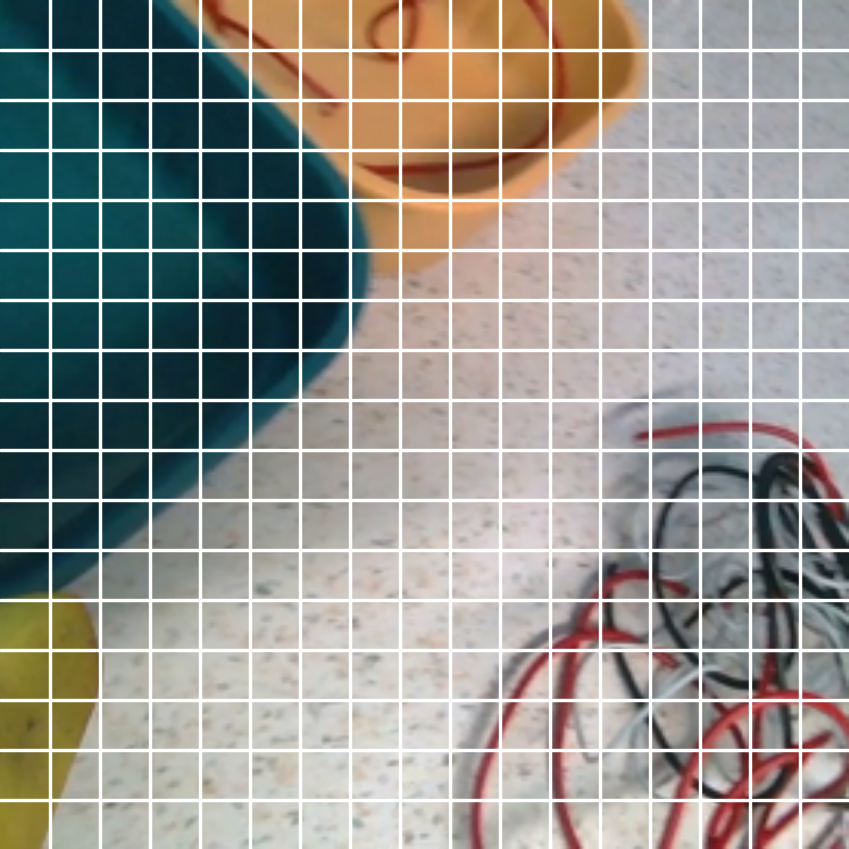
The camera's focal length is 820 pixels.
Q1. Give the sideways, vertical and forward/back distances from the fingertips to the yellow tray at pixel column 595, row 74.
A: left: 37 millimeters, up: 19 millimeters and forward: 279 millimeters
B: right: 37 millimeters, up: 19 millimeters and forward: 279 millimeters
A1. B: right: 37 millimeters, up: 19 millimeters and forward: 279 millimeters

